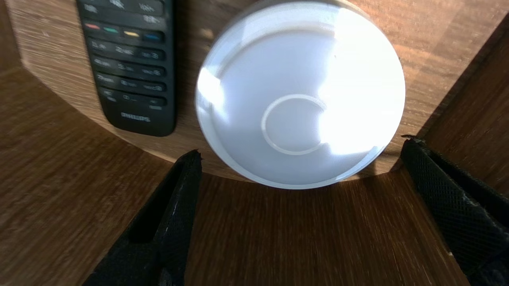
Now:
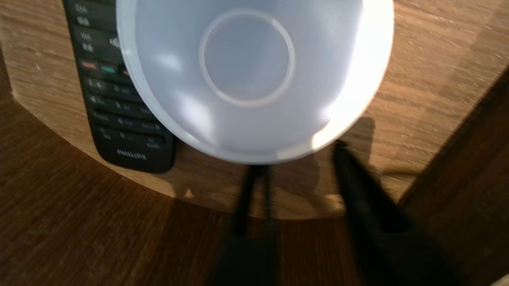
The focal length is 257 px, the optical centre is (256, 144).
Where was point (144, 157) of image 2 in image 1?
[147, 119]
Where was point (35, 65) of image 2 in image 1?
[43, 32]
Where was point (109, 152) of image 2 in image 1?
[114, 115]
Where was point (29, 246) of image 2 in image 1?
[44, 197]
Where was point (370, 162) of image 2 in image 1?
hidden
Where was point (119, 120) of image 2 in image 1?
[122, 81]
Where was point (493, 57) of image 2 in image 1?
[488, 10]
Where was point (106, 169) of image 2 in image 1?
[113, 135]
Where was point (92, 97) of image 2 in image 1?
[96, 59]
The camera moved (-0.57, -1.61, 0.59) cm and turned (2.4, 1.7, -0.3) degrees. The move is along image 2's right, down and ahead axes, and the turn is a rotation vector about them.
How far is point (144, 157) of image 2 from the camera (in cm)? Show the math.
Match in image 1: (147, 119)
Lens distortion: small
Corrected for the turn = (147, 119) rotated by (-2.4, -1.7, 0.3) degrees = (138, 129)
Disparity in y = 129 - 157 = -28 px
Pixels from centre = 129 - 144 = -15 px
Depth = (focal length * move down - pixels from centre * move ahead) / disparity = (257 * (-1.61) - (-15) * 0.59) / (-28) = (-413.77 - (-8.85)) / (-28) = -404.92 / (-28) = 14.5 cm
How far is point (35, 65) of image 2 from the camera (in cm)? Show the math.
Match in image 1: (43, 32)
Lens distortion: small
Corrected for the turn = (43, 32) rotated by (-2.4, -1.7, 0.3) degrees = (34, 41)
Disparity in y = 41 - 65 = -24 px
Pixels from centre = 41 - 144 = -103 px
Depth = (focal length * move down - pixels from centre * move ahead) / disparity = (257 * (-1.61) - (-103) * 0.59) / (-24) = (-413.77 - (-60.77)) / (-24) = -353 / (-24) = 14.7 cm
